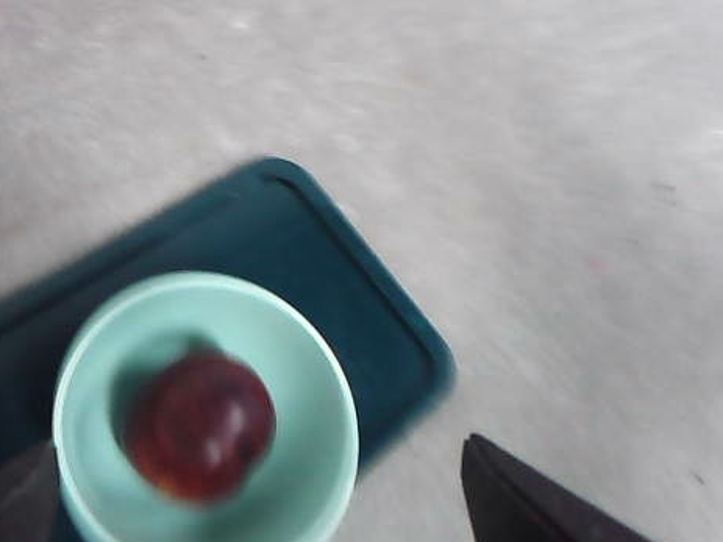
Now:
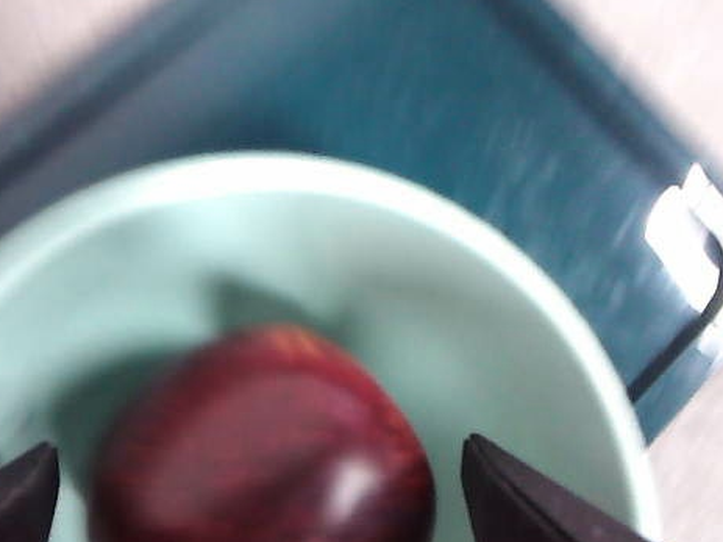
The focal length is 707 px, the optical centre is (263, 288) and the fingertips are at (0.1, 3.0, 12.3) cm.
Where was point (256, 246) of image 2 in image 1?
[213, 316]
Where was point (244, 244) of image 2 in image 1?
[208, 315]
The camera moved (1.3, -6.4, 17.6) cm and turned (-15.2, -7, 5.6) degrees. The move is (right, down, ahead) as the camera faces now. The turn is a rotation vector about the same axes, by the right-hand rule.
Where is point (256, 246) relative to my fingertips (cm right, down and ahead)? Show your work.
In image 1: (213, 316)
Lens distortion: small
Corrected for the turn = (213, 316) rotated by (15.2, 7, -5.6) degrees = (293, 126)
Parallax in y = 126 - 246 = -120 px
Pixels from centre = 126 - 288 = -162 px
Depth = (focal length × move down - pixels from centre × move ahead) / parallax = (707 × (-6.4) - (-162) × 17.6) / (-120) = (-4524.8 - (-2851.2)) / (-120) = -1673.6 / (-120) = 13.9 cm
Right of the camera = (x - centre x) × depth / focal length = (256 - 263) × 13.9 / 707 = -0.1 cm
Down from the camera = (y - centre y) × depth / focal length = (246 - 288) × 13.9 / 707 = -0.8 cm
From the fingertips = (right, down, depth) - fingertips = (-0.1, -0.8, 13.9) - (0.1, 3.0, 12.3) = (-0.2, -3.8, 1.6) cm
Between the fingers? no
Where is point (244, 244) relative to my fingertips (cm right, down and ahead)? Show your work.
In image 1: (208, 315)
Lens distortion: small
Corrected for the turn = (208, 315) rotated by (15.2, 7, -5.6) degrees = (288, 126)
Parallax in y = 126 - 244 = -118 px
Pixels from centre = 126 - 288 = -162 px
Depth = (focal length × move down - pixels from centre × move ahead) / parallax = (707 × (-6.4) - (-162) × 17.6) / (-118) = (-4524.8 - (-2851.2)) / (-118) = -1673.6 / (-118) = 14.2 cm
Right of the camera = (x - centre x) × depth / focal length = (244 - 263) × 14.2 / 707 = -0.4 cm
Down from the camera = (y - centre y) × depth / focal length = (244 - 288) × 14.2 / 707 = -0.9 cm
From the fingertips = (right, down, depth) - fingertips = (-0.4, -0.9, 14.2) - (0.1, 3.0, 12.3) = (-0.5, -3.9, 1.9) cm
Between the fingers? no
